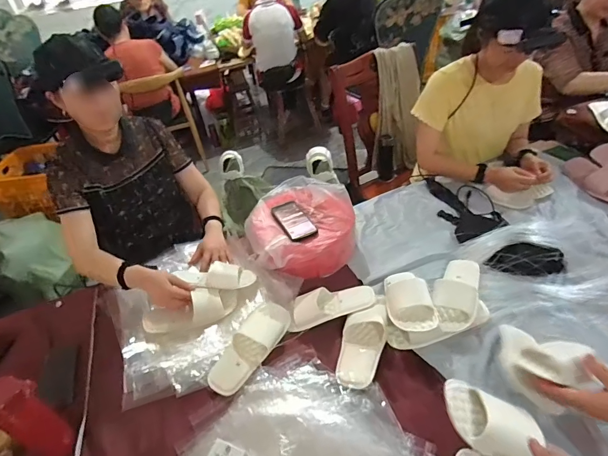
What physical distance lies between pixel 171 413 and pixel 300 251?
0.44 meters

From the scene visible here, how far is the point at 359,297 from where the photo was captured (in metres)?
0.90

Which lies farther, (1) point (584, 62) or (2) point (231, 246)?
(1) point (584, 62)

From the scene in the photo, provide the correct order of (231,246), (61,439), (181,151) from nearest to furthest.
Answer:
(61,439) < (231,246) < (181,151)

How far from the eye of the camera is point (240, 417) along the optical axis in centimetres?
73.8

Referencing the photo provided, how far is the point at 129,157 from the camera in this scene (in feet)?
3.62

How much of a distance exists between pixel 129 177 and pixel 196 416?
2.276 feet

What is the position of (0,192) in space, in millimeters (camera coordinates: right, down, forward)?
(-1668, -197, 2075)

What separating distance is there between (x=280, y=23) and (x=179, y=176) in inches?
52.96

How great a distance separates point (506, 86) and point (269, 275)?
0.88m

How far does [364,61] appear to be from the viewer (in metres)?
1.45

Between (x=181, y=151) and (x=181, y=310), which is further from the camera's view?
(x=181, y=151)

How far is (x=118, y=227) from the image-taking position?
3.576 ft

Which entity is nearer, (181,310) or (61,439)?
(61,439)

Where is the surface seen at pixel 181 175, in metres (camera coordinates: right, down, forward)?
(-0.400, -0.171, 1.230)

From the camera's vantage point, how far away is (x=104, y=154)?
106.6 centimetres

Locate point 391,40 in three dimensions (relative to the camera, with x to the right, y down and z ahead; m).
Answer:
(0.442, -0.948, 1.904)

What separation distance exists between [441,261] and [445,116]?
45.9 cm

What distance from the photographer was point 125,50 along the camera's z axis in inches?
78.18

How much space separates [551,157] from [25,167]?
8.743ft

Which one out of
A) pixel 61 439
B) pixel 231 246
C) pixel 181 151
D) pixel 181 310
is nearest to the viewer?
pixel 61 439

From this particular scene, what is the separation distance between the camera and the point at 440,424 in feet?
2.24

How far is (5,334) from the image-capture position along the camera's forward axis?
954 millimetres
